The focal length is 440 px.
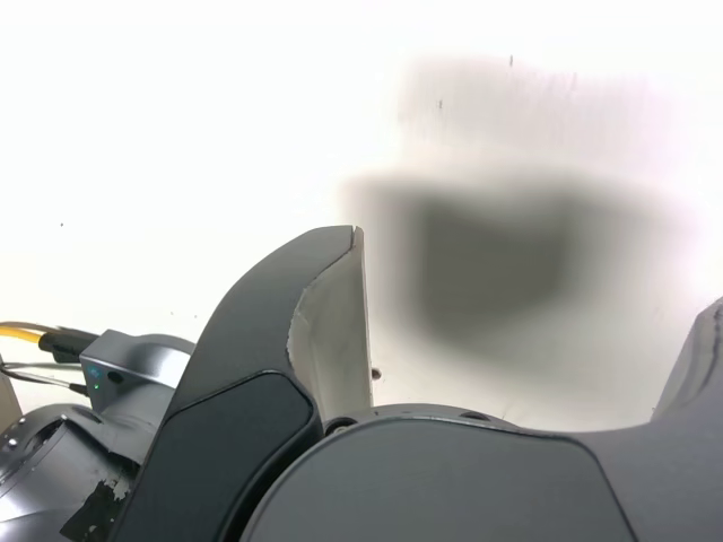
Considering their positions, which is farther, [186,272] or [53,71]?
[186,272]

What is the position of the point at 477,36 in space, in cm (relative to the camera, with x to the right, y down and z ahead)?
(5.0, -9.8, 18.2)

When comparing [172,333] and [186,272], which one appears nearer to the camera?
[186,272]

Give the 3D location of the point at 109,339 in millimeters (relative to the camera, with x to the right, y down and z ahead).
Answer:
(-176, 48, 310)

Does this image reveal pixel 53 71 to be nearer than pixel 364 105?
No

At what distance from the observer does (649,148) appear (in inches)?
7.49

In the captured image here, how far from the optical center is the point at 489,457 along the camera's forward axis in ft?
0.179

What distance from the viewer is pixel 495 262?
232mm

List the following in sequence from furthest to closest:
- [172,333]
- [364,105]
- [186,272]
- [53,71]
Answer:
[172,333] > [186,272] > [53,71] > [364,105]

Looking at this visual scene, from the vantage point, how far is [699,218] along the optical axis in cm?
20.1

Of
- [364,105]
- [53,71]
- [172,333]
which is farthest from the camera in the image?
[172,333]

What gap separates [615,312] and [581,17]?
5.68 inches

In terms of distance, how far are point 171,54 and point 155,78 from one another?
0.051 feet

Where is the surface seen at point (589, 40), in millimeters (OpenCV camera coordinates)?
(93, -93, 175)

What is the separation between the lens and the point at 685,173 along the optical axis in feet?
0.631

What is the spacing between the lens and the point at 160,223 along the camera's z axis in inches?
10.27

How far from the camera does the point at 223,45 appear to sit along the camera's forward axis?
20.4 cm

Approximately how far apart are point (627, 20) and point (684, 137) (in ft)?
0.180

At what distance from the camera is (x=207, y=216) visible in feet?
0.828

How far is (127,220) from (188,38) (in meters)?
0.115

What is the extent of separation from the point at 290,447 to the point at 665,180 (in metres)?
0.209

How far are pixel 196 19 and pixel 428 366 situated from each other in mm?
225

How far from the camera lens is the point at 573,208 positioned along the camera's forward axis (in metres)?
0.210
